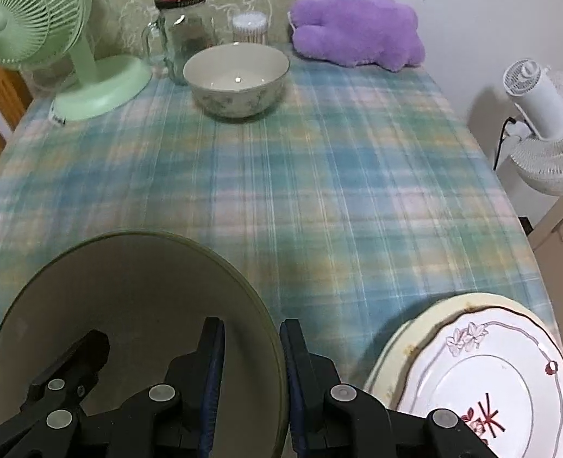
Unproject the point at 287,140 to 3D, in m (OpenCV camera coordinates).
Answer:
(0.008, -0.103, 0.381)

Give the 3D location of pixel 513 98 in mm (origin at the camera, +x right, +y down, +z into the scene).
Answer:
(435, -242, 476)

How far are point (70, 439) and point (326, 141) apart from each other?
37.6cm

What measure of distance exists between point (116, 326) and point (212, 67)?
35.2 centimetres

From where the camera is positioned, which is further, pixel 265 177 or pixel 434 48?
pixel 434 48

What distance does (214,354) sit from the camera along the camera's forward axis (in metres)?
0.093

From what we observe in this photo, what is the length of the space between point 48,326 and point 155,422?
0.307ft

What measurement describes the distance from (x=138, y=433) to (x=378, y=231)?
28.7 centimetres

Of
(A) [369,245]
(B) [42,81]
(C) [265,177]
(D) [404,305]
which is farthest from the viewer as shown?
(B) [42,81]

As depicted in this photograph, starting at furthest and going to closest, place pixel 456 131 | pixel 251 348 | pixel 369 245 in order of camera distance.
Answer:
pixel 456 131
pixel 369 245
pixel 251 348

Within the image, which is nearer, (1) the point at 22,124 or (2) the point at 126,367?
(2) the point at 126,367

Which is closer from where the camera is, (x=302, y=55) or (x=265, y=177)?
(x=265, y=177)

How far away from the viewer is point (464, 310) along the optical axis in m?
0.224

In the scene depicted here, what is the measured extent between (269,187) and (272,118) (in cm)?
11.7

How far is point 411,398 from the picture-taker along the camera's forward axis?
18.5cm

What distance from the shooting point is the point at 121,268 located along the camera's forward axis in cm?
13.1

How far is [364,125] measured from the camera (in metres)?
0.404

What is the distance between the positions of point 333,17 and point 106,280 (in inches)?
19.59

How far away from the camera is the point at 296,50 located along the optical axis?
480 mm

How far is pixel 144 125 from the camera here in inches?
15.57

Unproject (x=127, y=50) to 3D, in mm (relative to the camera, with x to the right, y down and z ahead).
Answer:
(-269, -328, 497)

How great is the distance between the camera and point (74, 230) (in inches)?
11.88

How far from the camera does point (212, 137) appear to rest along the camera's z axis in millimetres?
381
